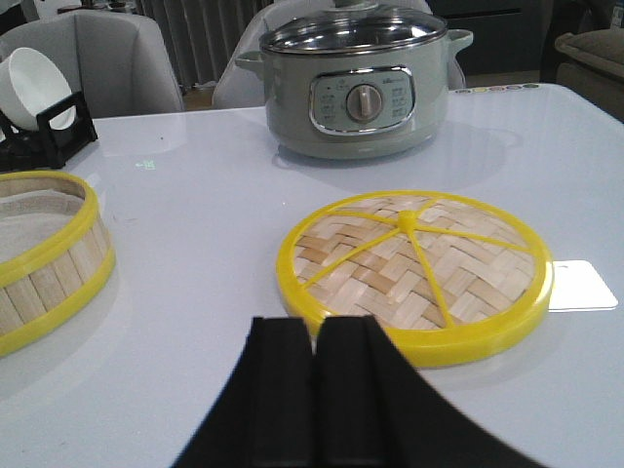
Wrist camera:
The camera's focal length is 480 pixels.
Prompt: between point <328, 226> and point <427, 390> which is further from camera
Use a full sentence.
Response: Between point <328, 226> and point <427, 390>, the object deeper in the scene is point <328, 226>.

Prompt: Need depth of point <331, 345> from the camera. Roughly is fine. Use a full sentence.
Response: The distance from the camera to point <331, 345> is 100 millimetres.

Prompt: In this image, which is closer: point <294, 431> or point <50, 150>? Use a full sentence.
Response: Looking at point <294, 431> and point <50, 150>, what sits nearer the lens is point <294, 431>.

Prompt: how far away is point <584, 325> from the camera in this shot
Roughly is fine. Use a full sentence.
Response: Point <584, 325> is at a depth of 339 millimetres.

